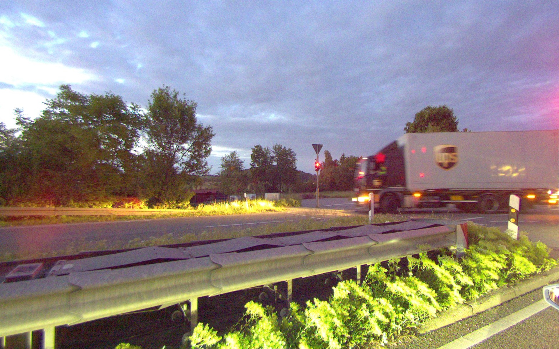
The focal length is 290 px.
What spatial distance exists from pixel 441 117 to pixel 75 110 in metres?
39.9

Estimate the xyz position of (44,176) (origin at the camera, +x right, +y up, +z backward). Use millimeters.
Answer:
(-12373, -13, -14963)

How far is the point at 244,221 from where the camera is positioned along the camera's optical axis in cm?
1180

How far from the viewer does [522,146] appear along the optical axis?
46.7 feet

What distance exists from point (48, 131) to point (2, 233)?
8.69m

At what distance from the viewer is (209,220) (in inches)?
492

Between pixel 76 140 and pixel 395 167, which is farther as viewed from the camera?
pixel 76 140

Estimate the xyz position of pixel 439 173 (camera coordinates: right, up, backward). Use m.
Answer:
(7.99, 0.16, -14.49)

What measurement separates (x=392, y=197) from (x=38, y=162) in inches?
739

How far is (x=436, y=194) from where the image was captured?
15.1m

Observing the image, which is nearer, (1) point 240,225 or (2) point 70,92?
(1) point 240,225

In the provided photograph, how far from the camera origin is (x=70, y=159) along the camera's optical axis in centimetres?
1638

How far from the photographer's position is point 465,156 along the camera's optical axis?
14443 mm

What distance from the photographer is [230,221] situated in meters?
11.9

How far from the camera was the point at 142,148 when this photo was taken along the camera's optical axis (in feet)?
54.3

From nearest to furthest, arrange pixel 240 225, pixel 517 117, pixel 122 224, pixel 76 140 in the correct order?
pixel 517 117
pixel 240 225
pixel 122 224
pixel 76 140

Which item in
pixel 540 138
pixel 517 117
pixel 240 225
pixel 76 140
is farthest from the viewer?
pixel 76 140

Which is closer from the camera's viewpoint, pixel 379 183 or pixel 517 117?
pixel 517 117

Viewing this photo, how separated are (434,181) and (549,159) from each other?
18.1ft

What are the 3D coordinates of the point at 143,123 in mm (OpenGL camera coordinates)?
(-7763, 2863, -16075)

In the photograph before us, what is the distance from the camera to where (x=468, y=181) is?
1433 cm

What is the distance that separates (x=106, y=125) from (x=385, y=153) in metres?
14.3

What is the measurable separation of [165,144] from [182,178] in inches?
87.2
